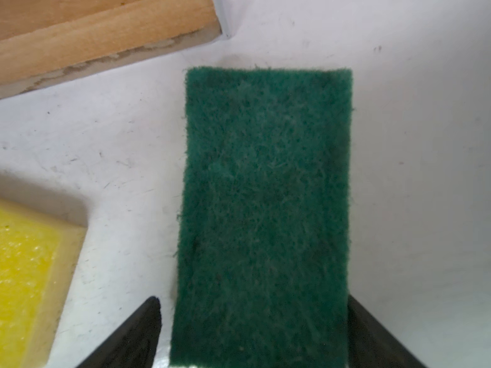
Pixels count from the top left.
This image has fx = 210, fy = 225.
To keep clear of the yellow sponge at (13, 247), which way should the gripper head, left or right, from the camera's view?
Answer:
right
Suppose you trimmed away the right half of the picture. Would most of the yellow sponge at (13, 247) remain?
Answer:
yes
